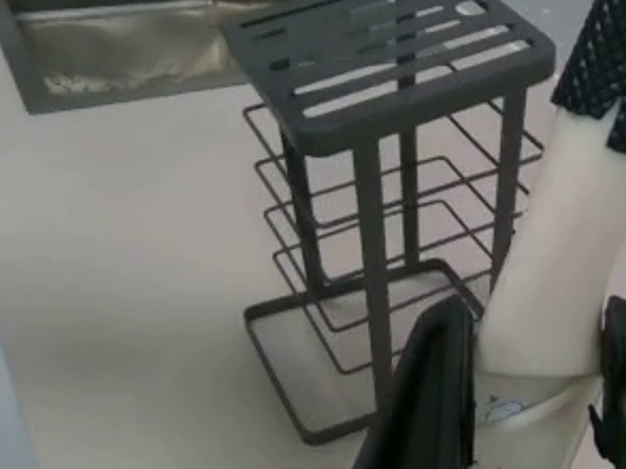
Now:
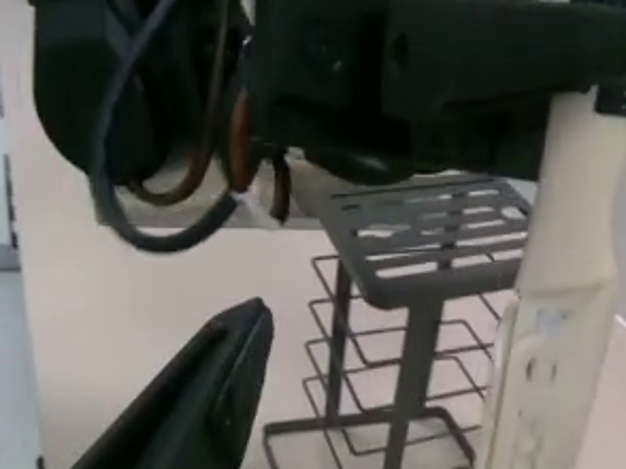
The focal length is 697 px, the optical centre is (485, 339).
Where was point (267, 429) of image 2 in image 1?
[248, 314]
